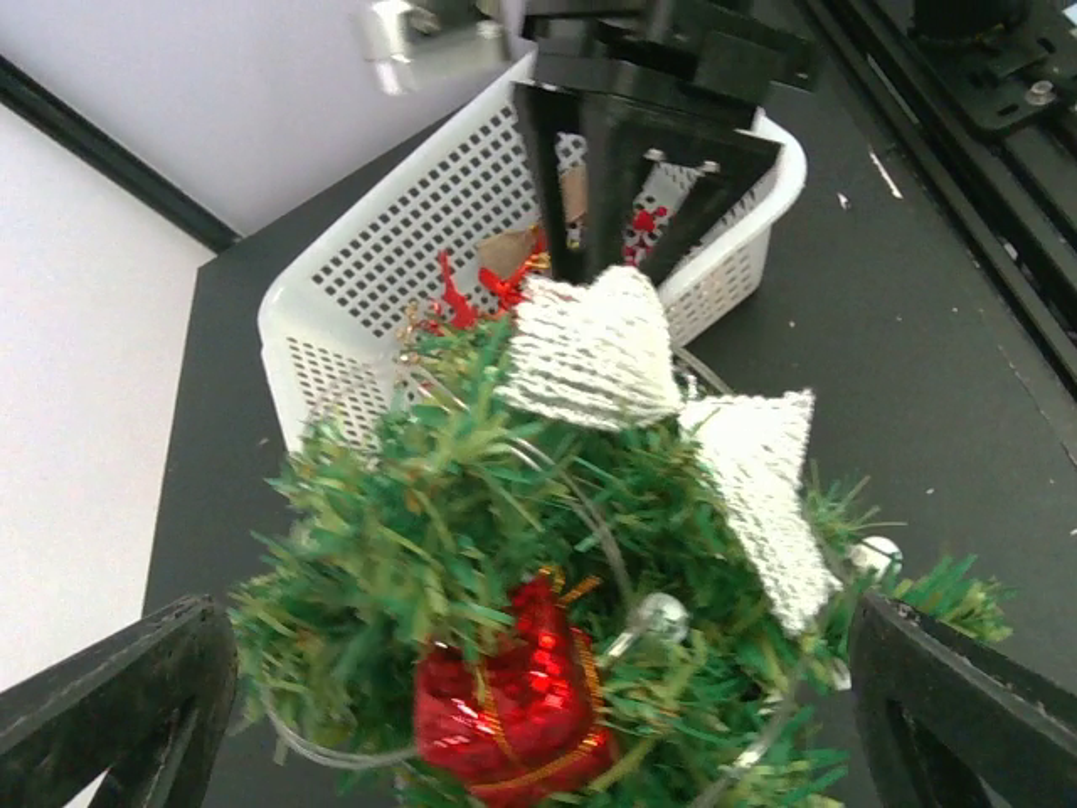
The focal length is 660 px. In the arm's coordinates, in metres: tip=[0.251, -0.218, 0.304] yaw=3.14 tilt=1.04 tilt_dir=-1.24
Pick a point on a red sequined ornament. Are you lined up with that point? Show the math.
Red sequined ornament: pixel (514, 699)
Spot straight below the gripper: (731, 700)
Error right in the image ≈ -0.035 m
Error up in the image ≈ -0.003 m
Image right, in the arm's axes = (cos(yaw), sin(yaw)) = (cos(3.14), sin(3.14)) = (-1.000, 0.002)
Image up, in the arm's axes = (-sin(yaw), cos(yaw)) = (-0.002, -1.000)
Move = error right × image right + error up × image up = -0.035 × (-1.000, 0.002) + (-0.003) × (-0.002, -1.000) = (0.035, 0.003) m
Target = tip + move = (0.251, -0.218) + (0.035, 0.003) = (0.286, -0.215) m
Distance to move = √(0.035² + 0.003²) = 0.035 m
Lined up (within 0.02 m)? 0.035 ≥ 0.02, so no
